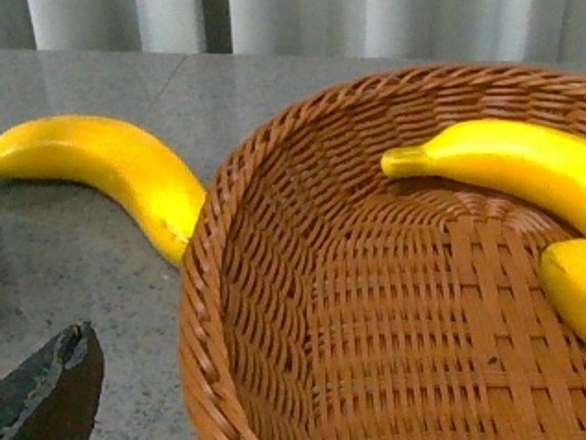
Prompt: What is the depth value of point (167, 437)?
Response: 0.289 m

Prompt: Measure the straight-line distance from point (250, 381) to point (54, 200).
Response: 0.226 m

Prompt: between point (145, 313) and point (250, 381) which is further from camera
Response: point (145, 313)

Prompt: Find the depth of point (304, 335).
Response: 0.315 m

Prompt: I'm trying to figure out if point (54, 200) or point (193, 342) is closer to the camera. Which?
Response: point (193, 342)

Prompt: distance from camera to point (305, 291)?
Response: 0.339 m

